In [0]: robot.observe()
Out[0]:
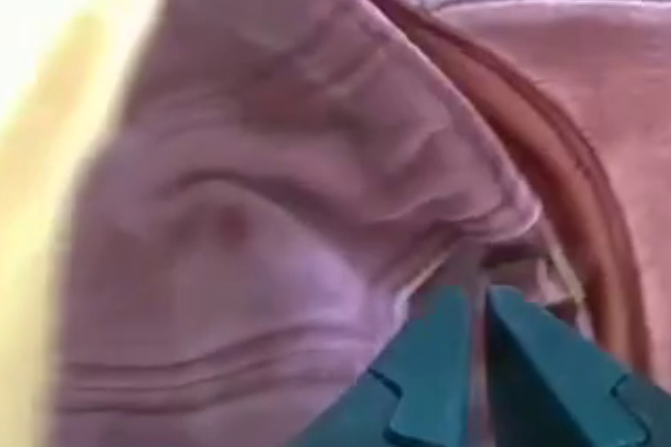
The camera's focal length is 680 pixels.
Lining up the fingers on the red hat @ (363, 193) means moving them 0.9 inches left and 0.2 inches up.
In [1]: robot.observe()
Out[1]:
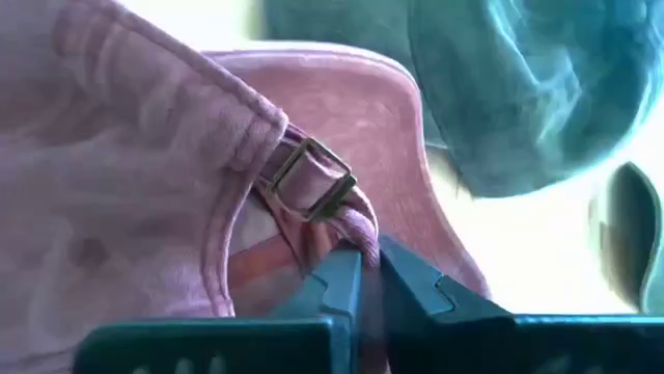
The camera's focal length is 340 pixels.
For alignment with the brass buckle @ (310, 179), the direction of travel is left.
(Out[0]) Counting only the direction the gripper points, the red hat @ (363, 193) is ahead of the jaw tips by 1.8 inches.
